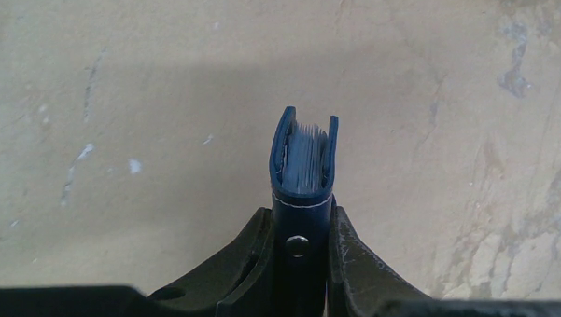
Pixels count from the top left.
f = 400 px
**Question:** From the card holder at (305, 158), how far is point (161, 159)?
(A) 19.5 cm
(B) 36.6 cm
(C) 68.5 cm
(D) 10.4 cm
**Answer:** D

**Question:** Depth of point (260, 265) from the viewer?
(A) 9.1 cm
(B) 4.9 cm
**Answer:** A

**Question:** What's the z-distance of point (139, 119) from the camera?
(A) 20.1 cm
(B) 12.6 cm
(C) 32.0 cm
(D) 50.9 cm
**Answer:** A

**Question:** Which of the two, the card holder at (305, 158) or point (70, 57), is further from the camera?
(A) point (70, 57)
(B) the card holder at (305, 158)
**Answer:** A

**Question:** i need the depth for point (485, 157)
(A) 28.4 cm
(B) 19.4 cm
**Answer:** A

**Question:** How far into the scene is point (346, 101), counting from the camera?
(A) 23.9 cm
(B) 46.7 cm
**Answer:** A

